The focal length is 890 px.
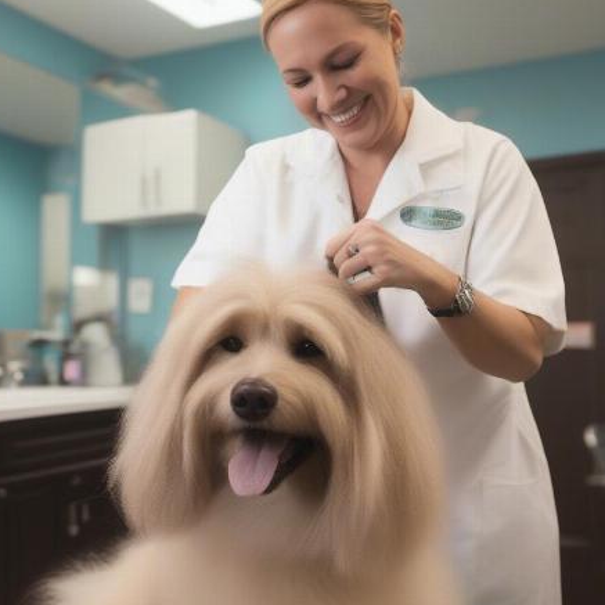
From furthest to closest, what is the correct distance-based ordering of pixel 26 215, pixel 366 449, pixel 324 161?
pixel 26 215, pixel 324 161, pixel 366 449

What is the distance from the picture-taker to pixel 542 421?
180 inches

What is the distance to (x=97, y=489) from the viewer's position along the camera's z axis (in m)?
3.12

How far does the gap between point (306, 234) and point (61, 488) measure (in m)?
2.04

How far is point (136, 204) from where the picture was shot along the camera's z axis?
4242mm

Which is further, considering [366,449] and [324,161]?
[324,161]

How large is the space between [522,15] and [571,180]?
965 mm

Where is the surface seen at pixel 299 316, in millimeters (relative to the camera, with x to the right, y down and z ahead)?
(-3, 13, 855)

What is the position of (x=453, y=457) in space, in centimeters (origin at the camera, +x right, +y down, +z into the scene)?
(21, 22, 123)

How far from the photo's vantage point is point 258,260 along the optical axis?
96 centimetres

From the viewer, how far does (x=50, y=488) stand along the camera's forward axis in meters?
2.90

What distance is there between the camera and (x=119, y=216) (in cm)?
428

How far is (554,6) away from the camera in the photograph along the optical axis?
12.4 ft

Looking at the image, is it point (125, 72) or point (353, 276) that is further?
point (125, 72)

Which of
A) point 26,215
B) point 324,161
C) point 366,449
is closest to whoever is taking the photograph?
point 366,449

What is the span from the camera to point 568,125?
448cm

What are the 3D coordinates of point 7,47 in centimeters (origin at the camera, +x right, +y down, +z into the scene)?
(-128, -111, 394)

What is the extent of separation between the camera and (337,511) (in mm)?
813

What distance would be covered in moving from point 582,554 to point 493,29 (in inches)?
101

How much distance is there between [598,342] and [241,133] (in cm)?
207

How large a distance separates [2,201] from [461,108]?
2.32 m

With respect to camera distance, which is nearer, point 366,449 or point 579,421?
point 366,449

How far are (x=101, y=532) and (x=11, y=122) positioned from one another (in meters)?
1.79
